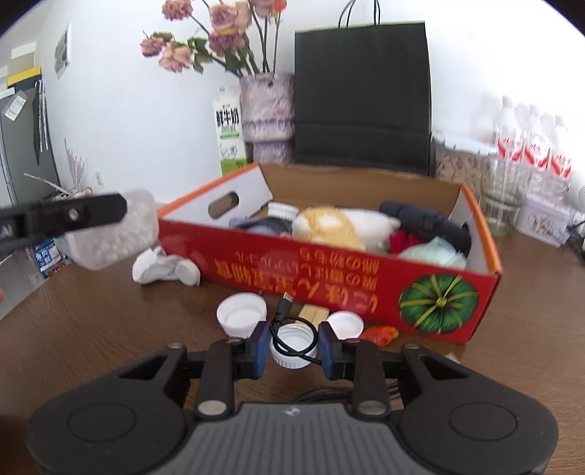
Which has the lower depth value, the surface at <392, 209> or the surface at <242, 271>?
the surface at <242, 271>
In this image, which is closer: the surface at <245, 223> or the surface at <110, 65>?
the surface at <245, 223>
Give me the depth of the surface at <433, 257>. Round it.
~19 cm
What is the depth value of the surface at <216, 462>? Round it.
~4 cm
